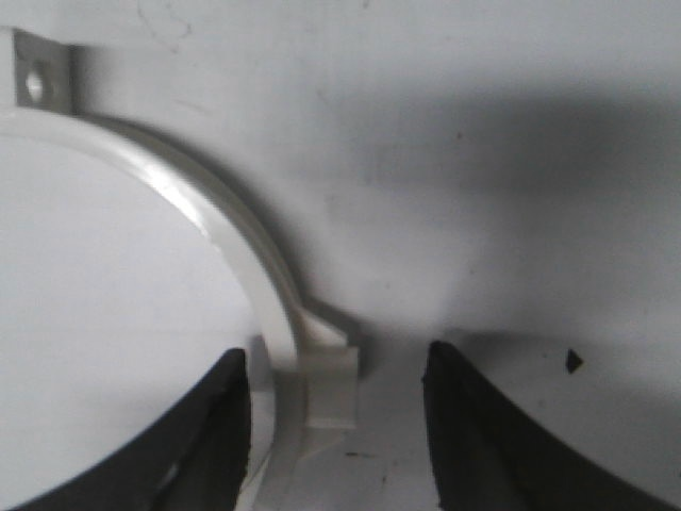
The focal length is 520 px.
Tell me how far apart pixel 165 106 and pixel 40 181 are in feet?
0.117

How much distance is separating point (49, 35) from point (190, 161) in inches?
1.69

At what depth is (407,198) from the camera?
12.6 centimetres

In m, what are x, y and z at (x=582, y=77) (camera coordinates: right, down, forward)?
(0.056, -0.038, 0.121)

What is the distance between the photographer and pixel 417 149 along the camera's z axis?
0.408 ft

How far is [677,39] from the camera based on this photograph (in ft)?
0.392

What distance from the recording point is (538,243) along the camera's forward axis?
127 mm

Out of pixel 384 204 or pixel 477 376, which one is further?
pixel 384 204

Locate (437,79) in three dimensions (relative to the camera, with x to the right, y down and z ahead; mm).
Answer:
(23, -38, 122)

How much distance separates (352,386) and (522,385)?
44mm

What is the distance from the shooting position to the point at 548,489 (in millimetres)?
64

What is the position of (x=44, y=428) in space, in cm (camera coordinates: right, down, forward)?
(-7.6, 4.8, 13.7)

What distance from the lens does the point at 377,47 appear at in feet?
0.397

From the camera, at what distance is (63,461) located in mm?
138

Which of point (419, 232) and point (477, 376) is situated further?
point (419, 232)

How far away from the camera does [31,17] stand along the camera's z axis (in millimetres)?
120

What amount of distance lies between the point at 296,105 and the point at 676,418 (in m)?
0.122

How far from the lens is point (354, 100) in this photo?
0.123 meters

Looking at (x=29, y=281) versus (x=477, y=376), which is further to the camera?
(x=29, y=281)

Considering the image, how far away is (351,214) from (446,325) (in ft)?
0.119

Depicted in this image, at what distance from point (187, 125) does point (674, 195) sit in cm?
11.6
